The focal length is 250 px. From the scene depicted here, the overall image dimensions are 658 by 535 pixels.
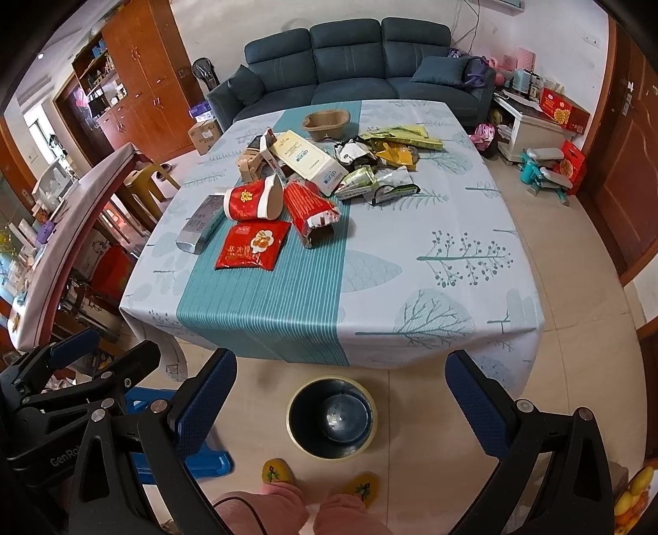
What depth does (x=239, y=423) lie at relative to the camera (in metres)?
0.824

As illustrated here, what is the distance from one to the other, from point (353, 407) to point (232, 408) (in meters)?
0.482

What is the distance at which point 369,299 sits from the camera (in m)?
0.276

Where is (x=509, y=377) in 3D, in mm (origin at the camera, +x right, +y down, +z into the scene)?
(260, 144, 301)

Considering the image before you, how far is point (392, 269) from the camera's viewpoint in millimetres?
292

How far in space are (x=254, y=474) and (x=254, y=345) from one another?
75.1 cm

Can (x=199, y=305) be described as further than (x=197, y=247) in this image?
No

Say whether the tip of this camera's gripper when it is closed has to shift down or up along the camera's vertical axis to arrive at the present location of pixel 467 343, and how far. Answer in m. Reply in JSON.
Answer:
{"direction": "down", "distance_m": 0.034}

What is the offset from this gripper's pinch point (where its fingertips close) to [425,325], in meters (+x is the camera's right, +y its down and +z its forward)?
(0.090, 0.008, 0.122)

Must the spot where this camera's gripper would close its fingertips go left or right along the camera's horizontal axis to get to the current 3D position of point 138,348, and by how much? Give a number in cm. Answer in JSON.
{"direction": "left", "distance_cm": 11.9}

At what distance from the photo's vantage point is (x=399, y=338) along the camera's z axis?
0.264m

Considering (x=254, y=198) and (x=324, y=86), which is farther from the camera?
(x=324, y=86)

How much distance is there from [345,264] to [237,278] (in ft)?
0.471

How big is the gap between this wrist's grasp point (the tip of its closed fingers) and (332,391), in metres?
0.727

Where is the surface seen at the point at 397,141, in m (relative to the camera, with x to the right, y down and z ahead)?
(0.105, -0.251, 0.393)

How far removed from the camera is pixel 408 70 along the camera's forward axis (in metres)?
1.492

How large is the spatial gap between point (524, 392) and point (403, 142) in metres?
0.952

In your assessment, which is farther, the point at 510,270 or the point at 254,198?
the point at 254,198

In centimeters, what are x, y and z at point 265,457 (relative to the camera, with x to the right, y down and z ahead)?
(-27.4, 64.7, 75.2)

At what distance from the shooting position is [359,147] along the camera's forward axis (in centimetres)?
35.8

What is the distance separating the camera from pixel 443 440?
701 millimetres

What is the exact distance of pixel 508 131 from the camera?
131.4cm

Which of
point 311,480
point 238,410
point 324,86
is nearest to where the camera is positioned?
point 311,480

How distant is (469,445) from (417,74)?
226.4 centimetres

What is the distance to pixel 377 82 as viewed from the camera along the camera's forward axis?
1.478 metres

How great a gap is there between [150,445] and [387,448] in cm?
88.9

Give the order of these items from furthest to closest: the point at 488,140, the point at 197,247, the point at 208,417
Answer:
the point at 488,140
the point at 197,247
the point at 208,417
